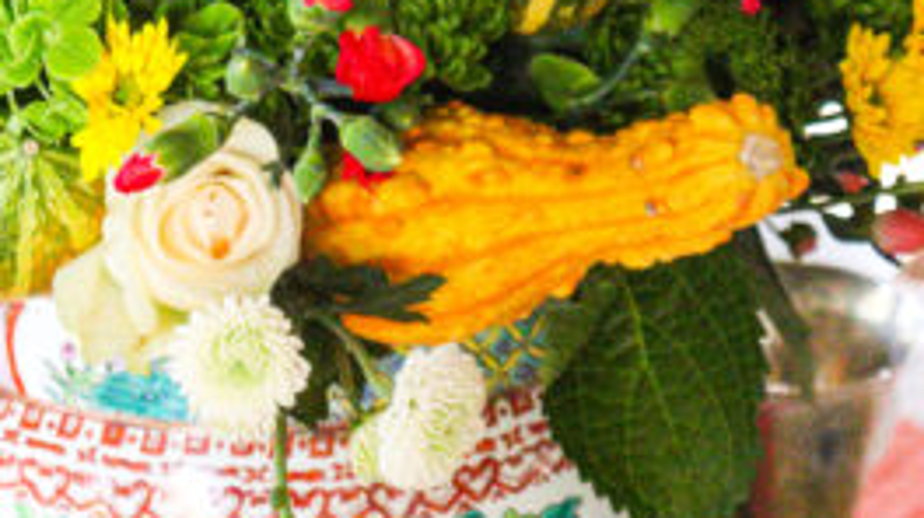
Give me a length estimate for the yellow gourd seen at (547,208). I need it in centimetres. No need to be exact. Answer in a sentence. Answer: The maximum extent of the yellow gourd seen at (547,208) is roughly 15 centimeters.
what depth is the yellow gourd seen at (547,208) at
I need it in centimetres. No need to be exact. Answer in a sentence. Answer: Looking through the camera, the yellow gourd seen at (547,208) is about 109 centimeters away.
